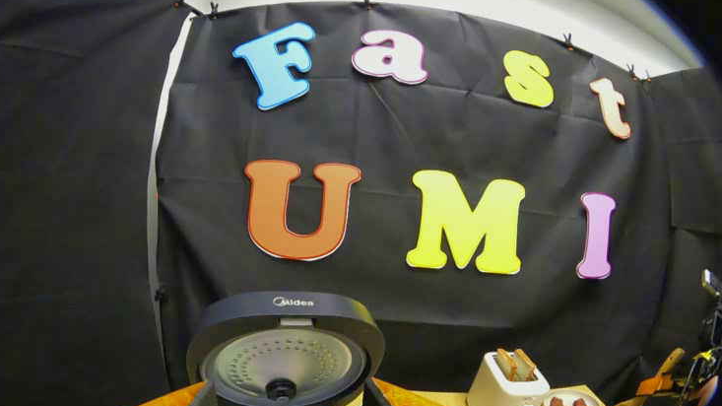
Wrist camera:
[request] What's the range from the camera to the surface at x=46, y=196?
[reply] That's 43.4 centimeters.
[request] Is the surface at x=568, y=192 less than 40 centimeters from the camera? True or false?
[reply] False.
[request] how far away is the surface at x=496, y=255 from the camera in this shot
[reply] Estimated at 81.4 centimeters.
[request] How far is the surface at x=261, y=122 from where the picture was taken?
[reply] Approximately 86.1 centimeters.
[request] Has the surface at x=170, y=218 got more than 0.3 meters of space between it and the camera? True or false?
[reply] True.
